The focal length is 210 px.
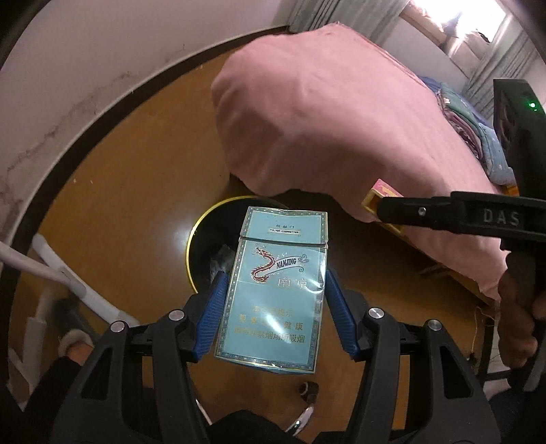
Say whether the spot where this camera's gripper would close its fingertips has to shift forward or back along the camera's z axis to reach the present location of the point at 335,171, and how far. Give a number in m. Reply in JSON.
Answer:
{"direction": "forward", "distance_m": 0.246}

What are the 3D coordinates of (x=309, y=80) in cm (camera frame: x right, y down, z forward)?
(6.8, -26.6, 32.6)

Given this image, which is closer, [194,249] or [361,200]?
[194,249]

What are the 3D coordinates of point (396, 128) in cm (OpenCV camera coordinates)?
(26.8, -20.5, 37.2)

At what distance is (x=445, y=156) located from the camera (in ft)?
1.706

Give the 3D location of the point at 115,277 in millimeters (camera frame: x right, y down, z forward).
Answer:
(-424, 149, 434)

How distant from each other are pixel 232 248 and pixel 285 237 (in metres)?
0.419

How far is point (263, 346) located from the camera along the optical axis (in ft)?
0.308

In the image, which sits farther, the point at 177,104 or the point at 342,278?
the point at 177,104

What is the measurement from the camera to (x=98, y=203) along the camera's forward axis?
48.7cm

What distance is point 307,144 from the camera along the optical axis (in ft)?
1.090

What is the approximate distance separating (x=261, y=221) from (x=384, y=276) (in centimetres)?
74.8

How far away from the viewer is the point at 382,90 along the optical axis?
522 mm

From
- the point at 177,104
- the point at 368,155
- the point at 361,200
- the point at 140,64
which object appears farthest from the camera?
the point at 177,104

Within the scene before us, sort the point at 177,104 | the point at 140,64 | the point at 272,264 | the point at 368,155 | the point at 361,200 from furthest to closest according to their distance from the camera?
the point at 177,104, the point at 140,64, the point at 361,200, the point at 368,155, the point at 272,264

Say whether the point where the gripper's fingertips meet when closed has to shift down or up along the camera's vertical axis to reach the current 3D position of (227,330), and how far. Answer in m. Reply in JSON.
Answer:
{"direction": "down", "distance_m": 0.023}

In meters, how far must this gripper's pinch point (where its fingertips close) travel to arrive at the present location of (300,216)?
0.043

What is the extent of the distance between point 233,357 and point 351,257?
67.4 cm

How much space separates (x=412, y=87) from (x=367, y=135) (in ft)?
3.849

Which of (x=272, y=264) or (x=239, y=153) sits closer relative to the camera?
(x=272, y=264)

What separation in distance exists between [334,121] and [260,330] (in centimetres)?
32.4

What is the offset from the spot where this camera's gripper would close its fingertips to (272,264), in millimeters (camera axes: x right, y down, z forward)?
(0, -11, -12)

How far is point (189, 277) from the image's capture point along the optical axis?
0.966ft

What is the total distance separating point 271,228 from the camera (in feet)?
0.432

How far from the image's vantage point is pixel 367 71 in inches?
22.63

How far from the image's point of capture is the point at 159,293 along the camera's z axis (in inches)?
18.28

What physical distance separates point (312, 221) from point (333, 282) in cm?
4.4
